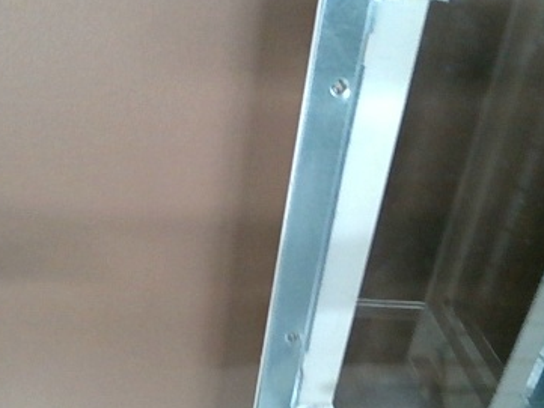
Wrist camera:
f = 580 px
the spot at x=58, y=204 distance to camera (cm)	26.7
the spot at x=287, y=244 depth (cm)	25.2
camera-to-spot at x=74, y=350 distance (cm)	30.2
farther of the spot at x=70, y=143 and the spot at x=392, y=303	spot at x=392, y=303
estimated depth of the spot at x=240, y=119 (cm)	26.5
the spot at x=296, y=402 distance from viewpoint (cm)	28.8
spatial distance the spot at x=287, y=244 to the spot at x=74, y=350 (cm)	13.6
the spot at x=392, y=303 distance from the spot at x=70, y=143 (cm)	18.9
